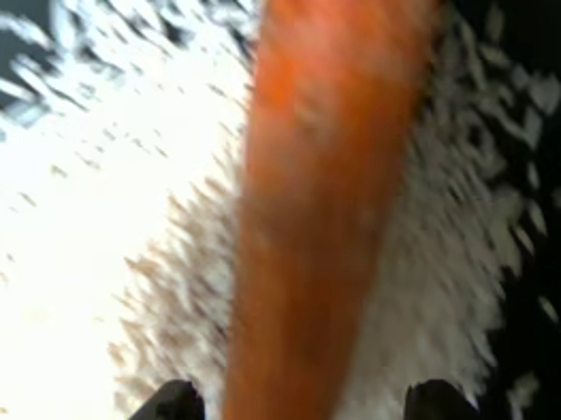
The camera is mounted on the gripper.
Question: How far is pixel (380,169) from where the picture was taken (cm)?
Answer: Around 12.2 centimetres.

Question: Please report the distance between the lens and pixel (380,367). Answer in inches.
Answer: Its depth is about 6.0 inches.

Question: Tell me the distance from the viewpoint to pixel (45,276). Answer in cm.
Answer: Maybe 12.8 centimetres.

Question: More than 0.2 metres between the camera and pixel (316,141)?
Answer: No.

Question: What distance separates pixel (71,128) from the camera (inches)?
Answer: It's about 4.8 inches away.

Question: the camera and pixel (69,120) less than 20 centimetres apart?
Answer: Yes.

